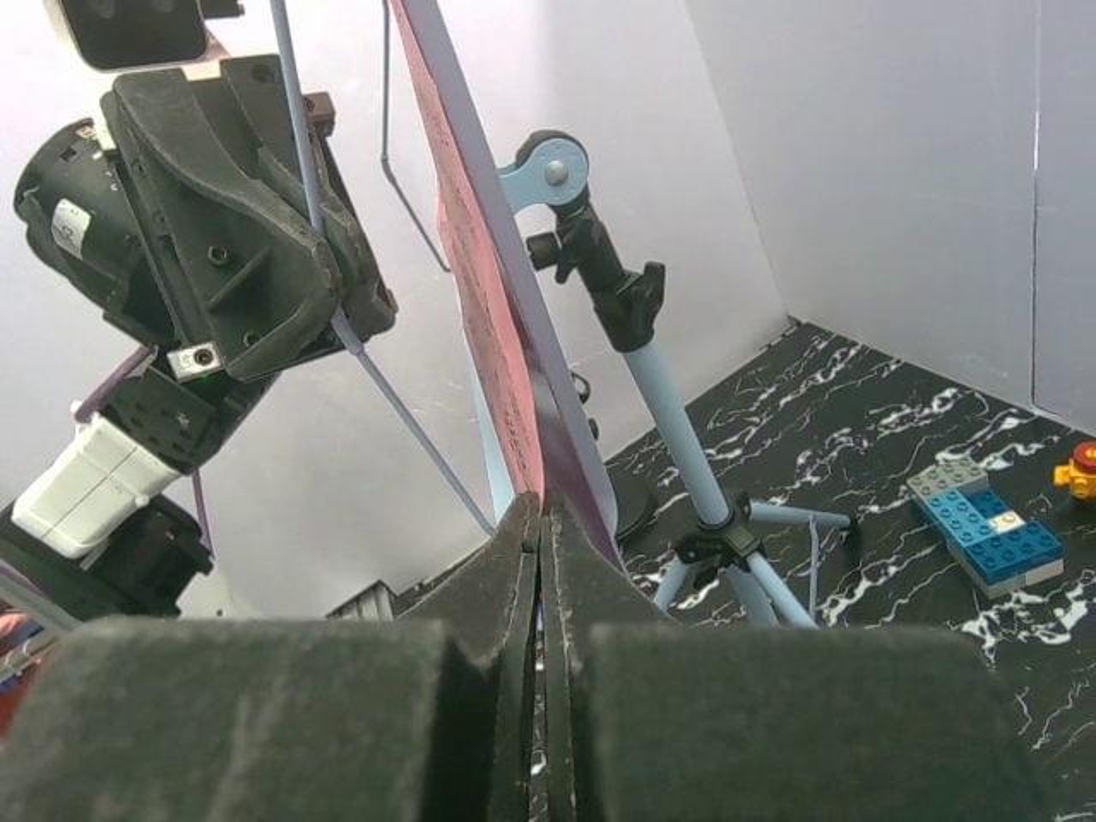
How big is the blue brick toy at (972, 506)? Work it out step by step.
Real size: about 13.6 cm
Edges: (937, 463), (1034, 582)
Apparent size = sqrt((1034 - 937)^2 + (582 - 463)^2) = 154 px
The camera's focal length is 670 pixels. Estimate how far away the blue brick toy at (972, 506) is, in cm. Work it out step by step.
Depth = focal length * real size / apparent size = 670 * 13.6 / 154 = 59.2 cm
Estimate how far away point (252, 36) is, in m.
0.681
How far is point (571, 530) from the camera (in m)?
0.117
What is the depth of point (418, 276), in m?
0.828
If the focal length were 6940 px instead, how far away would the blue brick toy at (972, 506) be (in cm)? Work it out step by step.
Depth = focal length * real size / apparent size = 6940 * 13.6 / 154 = 612.9 cm
